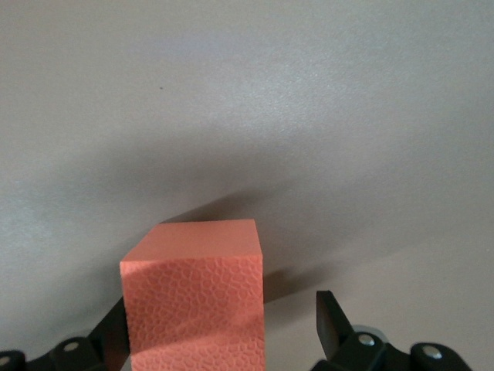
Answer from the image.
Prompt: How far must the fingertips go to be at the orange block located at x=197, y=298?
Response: ~4.3 cm

